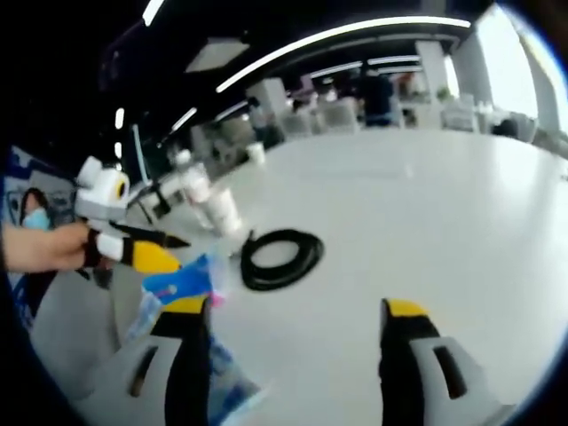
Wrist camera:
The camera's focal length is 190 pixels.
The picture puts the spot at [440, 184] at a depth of 27.8 centimeters.
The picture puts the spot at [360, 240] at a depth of 23.5 centimeters.
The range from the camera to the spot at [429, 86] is 288.5 centimeters.
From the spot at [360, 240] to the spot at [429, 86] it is 536.1 centimeters.
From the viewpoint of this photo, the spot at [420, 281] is 15.2 centimeters away.
